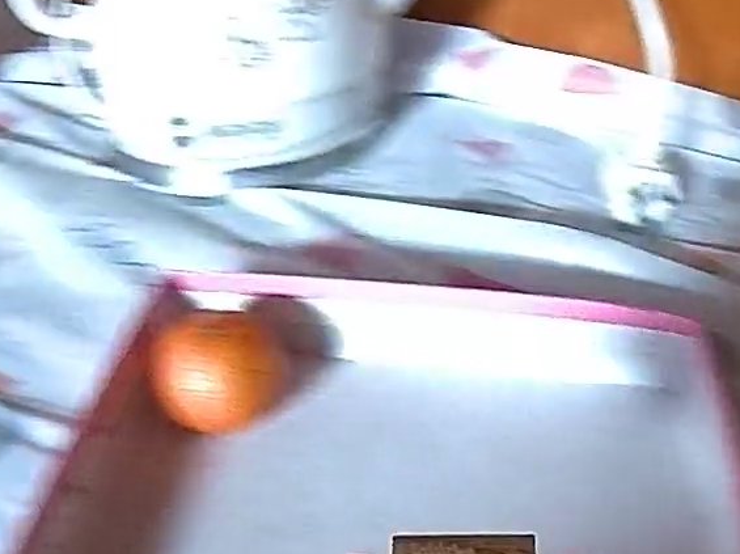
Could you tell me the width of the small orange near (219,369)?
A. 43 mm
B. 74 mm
A.
